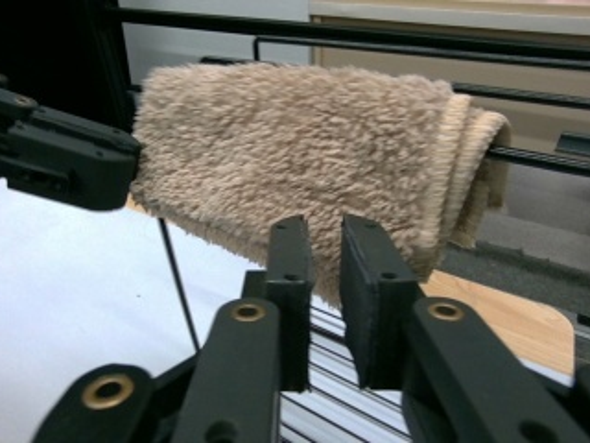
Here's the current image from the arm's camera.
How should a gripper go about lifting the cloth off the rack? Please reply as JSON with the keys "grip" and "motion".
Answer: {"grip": "pinch the fabric gently but firmly", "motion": "lift it up clear of the rail before pulling it away"}
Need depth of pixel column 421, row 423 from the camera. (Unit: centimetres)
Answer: 6.6cm.
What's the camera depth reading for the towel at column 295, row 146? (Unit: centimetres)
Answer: 14.2cm.
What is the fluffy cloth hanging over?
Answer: A black metal rail
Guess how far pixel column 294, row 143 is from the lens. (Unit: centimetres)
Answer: 14.2cm.
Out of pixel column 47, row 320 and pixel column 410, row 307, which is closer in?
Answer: Pixel column 410, row 307.
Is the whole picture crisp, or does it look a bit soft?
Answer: A bit soft and grainy
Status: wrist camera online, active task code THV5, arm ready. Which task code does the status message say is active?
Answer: THV5
